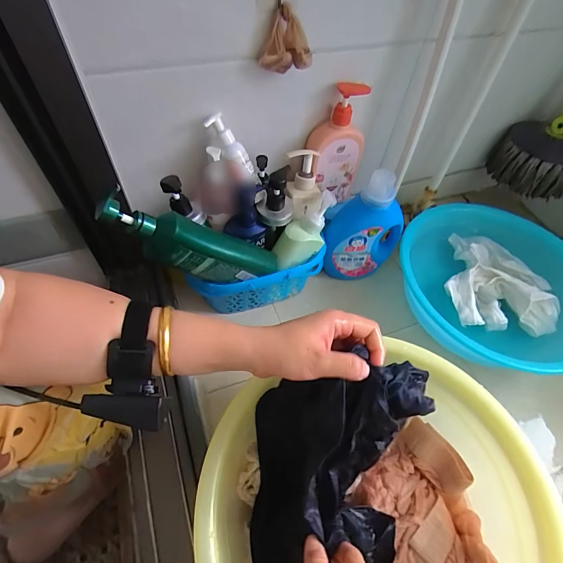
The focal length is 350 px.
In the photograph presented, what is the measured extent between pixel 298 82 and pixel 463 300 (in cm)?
47.3

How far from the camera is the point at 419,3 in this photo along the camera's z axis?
0.489 metres

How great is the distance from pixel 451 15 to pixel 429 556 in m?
0.700

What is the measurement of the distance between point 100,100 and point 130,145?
68mm

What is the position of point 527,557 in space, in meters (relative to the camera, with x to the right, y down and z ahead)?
(0.263, 0.295, 0.370)

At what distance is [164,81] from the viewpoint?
0.439 metres

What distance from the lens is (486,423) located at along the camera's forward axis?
428mm

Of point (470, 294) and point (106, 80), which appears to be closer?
point (106, 80)

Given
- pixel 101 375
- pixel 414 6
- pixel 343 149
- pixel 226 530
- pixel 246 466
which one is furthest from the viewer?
pixel 343 149

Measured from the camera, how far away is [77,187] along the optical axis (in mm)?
499

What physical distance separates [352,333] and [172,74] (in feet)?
1.279

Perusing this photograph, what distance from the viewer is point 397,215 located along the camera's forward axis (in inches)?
24.23

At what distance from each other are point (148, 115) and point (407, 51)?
0.412 meters

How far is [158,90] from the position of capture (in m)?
0.445

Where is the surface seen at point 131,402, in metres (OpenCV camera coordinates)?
(-0.130, 0.105, 0.301)

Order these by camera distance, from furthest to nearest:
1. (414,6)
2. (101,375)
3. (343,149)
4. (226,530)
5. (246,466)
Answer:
(343,149), (414,6), (246,466), (226,530), (101,375)

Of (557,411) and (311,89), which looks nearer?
(311,89)

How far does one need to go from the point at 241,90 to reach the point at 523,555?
66.0cm

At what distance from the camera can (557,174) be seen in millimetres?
715

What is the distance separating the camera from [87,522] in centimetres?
62.4

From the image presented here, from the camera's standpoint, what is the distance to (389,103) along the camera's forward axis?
0.641 metres

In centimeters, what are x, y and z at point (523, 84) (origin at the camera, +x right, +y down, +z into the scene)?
(45.8, -37.4, 65.7)
